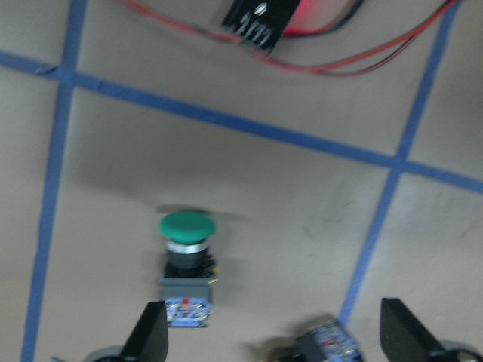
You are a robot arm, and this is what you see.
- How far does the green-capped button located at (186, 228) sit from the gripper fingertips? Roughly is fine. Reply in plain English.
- I'd put it at 9 cm.
